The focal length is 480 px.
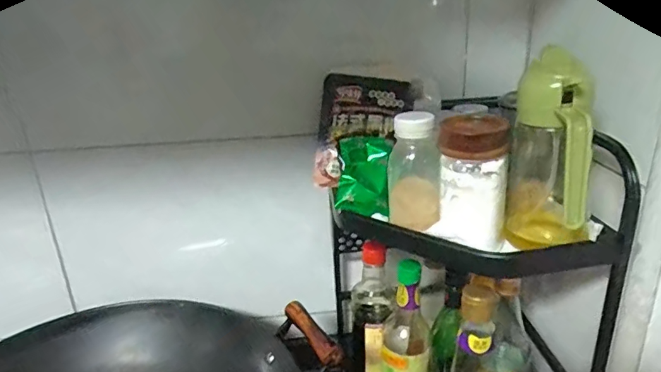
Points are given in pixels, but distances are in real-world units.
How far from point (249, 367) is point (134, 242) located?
394mm

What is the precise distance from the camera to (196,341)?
26.92 inches

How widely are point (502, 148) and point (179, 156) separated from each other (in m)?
0.474

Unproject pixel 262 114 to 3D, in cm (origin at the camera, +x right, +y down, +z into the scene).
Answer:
(-10.4, -11.0, 73.1)

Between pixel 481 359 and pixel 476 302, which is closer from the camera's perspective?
pixel 476 302

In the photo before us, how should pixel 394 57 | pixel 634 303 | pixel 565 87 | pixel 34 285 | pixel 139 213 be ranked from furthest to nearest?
1. pixel 34 285
2. pixel 139 213
3. pixel 394 57
4. pixel 634 303
5. pixel 565 87

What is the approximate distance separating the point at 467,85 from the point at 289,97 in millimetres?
269

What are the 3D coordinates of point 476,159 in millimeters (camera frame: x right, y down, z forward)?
(132, -24, 431)

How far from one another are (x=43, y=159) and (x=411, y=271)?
553 millimetres

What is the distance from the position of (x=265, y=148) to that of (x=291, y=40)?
0.167m

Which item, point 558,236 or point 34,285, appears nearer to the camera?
point 558,236

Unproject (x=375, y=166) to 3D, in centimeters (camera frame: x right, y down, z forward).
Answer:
(5.4, -2.3, 57.2)

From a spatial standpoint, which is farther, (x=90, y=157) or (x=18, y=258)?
(x=18, y=258)

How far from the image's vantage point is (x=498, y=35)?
65.1 centimetres

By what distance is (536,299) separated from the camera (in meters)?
0.635

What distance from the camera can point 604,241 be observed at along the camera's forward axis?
45.0cm

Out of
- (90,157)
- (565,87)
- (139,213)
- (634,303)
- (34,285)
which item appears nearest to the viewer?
(565,87)

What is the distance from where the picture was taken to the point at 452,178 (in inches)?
17.62

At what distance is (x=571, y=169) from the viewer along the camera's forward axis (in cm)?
39.5

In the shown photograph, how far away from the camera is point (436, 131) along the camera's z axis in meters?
0.464

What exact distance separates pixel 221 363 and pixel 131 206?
34.4 centimetres

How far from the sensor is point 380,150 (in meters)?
0.579

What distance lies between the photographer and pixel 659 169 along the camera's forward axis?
435 mm
